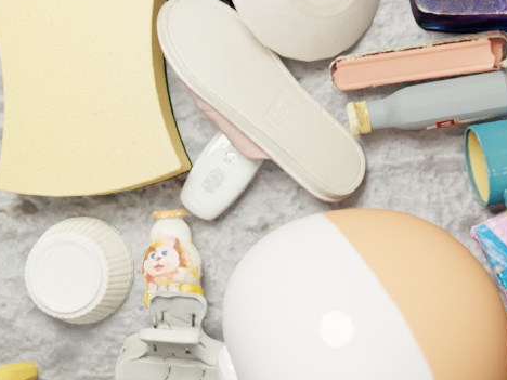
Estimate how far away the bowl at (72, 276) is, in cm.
104.3
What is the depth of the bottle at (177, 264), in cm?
103.2
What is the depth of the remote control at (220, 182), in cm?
105.2
